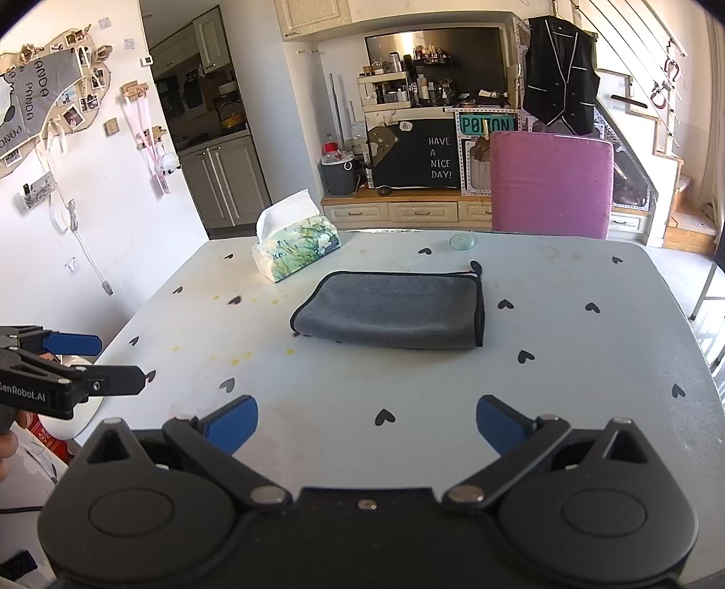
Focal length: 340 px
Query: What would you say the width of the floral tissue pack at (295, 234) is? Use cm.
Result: Approximately 17.7 centimeters
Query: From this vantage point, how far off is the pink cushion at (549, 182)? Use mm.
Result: Approximately 1592 millimeters
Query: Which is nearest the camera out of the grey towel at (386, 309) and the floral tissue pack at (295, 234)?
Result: The grey towel
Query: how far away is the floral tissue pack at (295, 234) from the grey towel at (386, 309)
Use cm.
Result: Approximately 27.8 centimeters
